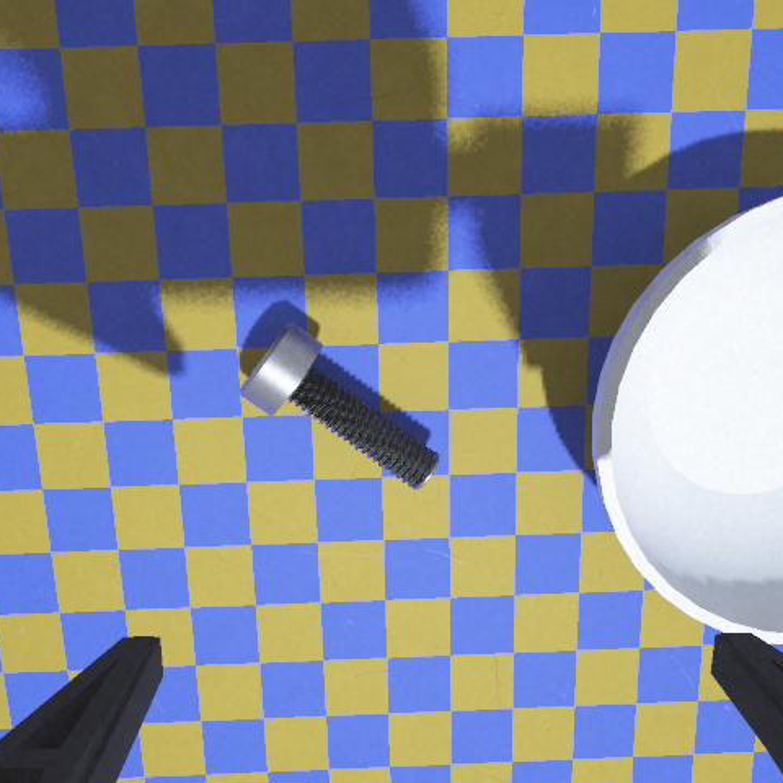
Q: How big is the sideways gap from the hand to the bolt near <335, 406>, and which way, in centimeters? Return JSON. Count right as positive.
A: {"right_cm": -1.9}
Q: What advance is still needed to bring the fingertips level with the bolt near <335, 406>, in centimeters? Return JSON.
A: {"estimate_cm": 7.7}
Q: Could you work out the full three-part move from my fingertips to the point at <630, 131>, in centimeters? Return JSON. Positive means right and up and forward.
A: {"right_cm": 5.6, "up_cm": 8.8, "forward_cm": 9.5}
